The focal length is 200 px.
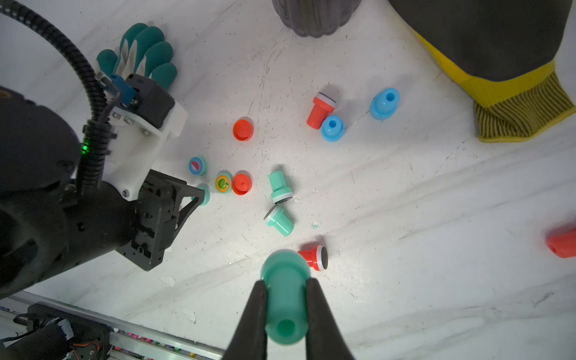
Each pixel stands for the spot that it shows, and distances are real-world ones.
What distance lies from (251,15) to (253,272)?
1.051ft

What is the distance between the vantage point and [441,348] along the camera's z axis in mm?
222

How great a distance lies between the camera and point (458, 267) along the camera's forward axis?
0.22 meters

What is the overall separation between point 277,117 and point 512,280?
0.982 ft

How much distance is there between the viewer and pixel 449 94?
0.701 ft

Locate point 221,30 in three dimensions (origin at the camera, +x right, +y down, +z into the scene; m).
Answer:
(-0.086, -0.186, 0.277)

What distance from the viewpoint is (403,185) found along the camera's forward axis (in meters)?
0.23

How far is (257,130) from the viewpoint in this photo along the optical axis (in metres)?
0.27

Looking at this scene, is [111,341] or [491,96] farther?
[111,341]

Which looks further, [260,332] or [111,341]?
[111,341]

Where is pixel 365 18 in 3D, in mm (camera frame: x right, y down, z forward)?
(93, -168, 232)

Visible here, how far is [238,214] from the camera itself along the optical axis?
0.28 metres

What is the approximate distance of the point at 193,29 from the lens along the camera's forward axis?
0.29m

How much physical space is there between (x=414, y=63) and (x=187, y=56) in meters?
0.29

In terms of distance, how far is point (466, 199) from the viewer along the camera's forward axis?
21.2cm

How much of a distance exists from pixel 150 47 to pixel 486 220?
46.2cm

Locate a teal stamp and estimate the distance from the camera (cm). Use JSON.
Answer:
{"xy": [285, 299], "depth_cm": 7.9}

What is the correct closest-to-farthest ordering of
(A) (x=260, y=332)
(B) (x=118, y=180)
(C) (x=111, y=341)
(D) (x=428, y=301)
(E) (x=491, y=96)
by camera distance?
(A) (x=260, y=332)
(B) (x=118, y=180)
(E) (x=491, y=96)
(D) (x=428, y=301)
(C) (x=111, y=341)
